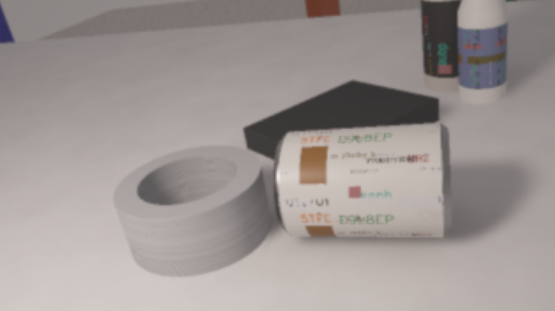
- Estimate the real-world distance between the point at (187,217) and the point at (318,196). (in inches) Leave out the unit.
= 3
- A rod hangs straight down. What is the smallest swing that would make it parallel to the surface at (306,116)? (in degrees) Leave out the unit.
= 90
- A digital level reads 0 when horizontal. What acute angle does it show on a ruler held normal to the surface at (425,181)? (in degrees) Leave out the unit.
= 28
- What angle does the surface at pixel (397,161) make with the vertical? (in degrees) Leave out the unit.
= 49
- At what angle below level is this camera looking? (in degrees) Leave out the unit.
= 25
